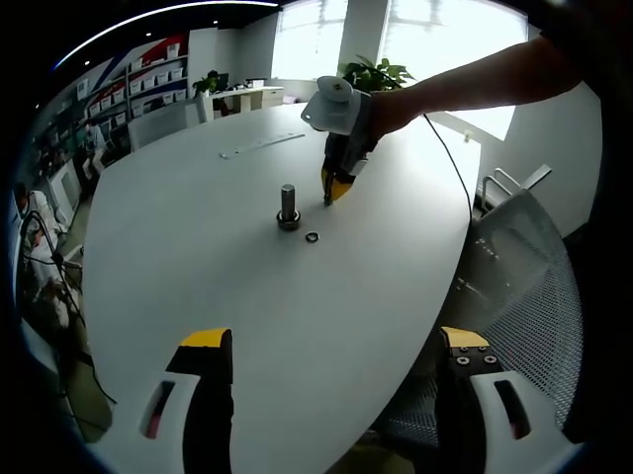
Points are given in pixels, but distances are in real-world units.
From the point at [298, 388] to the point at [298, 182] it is 365 mm.
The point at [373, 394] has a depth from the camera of 162 mm.
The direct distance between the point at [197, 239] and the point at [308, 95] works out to 3793 mm.
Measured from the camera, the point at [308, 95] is 3041 mm away.
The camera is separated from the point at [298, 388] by 161 mm.
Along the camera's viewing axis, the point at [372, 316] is 225 mm out.
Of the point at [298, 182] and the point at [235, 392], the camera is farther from the point at [298, 182].
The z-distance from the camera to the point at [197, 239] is 275 mm.
